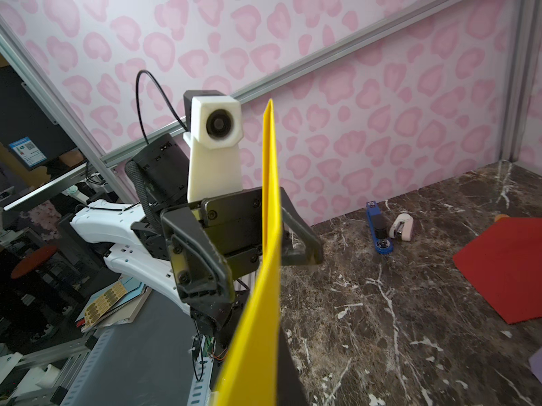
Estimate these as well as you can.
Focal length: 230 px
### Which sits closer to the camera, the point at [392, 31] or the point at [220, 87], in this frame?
Should be the point at [392, 31].

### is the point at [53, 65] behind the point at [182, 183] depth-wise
Yes

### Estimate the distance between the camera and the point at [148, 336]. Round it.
Somewhere near 23 inches.

